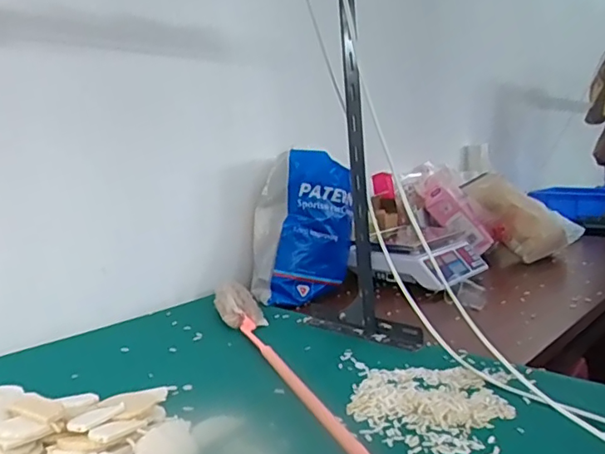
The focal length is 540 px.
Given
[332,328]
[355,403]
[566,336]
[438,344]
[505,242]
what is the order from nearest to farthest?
[355,403] < [438,344] < [332,328] < [566,336] < [505,242]

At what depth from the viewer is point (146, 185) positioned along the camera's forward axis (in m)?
1.122

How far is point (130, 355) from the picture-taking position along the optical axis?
0.901 metres

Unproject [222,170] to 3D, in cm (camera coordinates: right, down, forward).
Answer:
(-17.8, -12.5, 120.1)

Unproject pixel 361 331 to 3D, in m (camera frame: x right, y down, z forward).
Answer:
(0.104, 0.185, 0.959)

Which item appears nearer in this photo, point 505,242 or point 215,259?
point 215,259

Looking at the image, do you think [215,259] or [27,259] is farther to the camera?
[215,259]

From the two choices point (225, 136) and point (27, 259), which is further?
point (225, 136)

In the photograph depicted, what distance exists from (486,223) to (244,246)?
2.382 ft

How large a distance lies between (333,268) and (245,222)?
22.9cm

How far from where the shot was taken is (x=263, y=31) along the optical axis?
1.181 m

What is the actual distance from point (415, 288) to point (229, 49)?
679 millimetres

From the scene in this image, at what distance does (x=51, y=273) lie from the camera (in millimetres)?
1005

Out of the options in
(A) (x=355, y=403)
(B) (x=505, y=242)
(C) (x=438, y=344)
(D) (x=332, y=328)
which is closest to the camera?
(A) (x=355, y=403)

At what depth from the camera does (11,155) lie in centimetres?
99.7

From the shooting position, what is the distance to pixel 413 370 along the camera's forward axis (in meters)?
0.785

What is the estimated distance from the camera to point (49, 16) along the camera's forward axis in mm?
1001

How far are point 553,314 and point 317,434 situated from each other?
655mm

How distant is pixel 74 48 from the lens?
40.33 inches

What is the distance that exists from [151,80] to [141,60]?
43mm

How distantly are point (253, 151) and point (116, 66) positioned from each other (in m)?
0.336

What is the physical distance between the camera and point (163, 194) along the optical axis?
1137 millimetres

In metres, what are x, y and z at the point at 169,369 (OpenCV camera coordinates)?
(-0.205, 0.221, 0.837)
